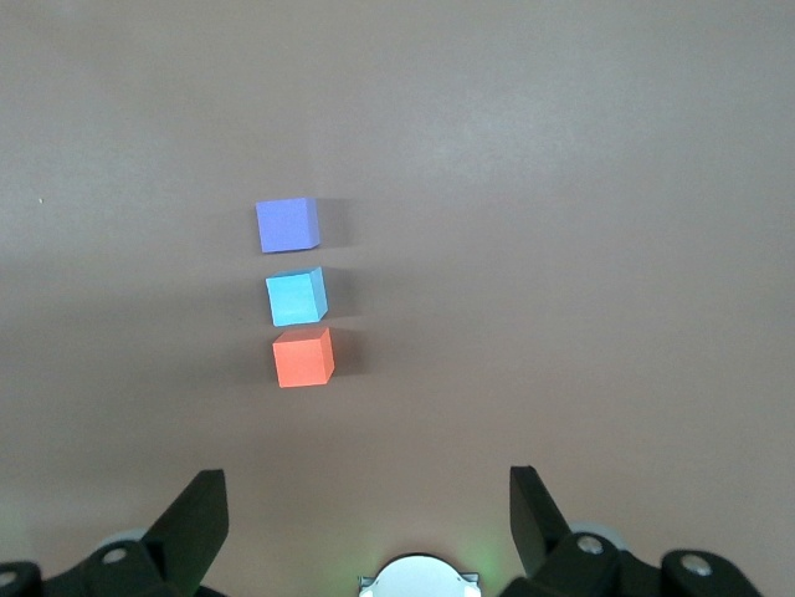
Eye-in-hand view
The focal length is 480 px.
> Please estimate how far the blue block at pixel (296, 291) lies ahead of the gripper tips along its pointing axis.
Around 424 mm to go.
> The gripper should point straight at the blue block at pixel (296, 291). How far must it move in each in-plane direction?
Correction is 111 mm to the left and 22 mm up.
